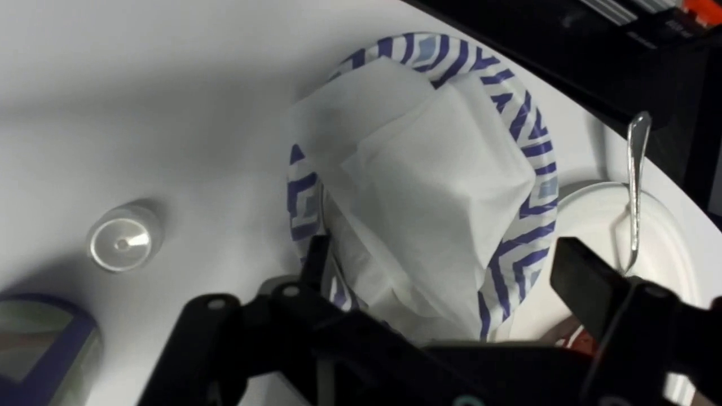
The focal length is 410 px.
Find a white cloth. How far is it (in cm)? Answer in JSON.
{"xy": [425, 171], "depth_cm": 18.5}
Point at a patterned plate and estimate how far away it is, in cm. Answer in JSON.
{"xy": [440, 55], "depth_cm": 18.8}
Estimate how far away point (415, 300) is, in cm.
17.3
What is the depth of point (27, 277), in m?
0.153
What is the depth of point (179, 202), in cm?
17.3
